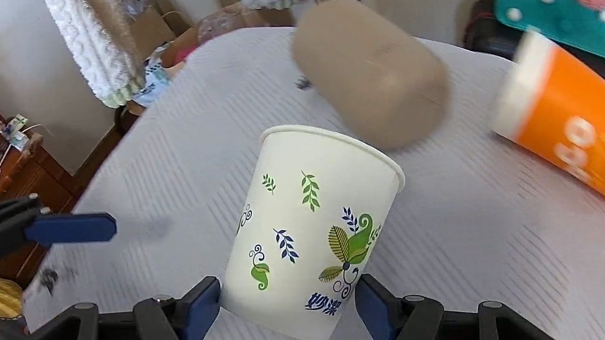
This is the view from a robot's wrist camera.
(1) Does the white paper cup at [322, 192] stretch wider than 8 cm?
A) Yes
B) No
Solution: B
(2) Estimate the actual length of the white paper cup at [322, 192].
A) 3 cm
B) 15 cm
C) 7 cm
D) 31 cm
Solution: C
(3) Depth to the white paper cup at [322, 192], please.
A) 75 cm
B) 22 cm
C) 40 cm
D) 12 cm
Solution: D
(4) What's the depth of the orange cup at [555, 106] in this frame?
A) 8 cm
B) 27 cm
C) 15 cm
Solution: C
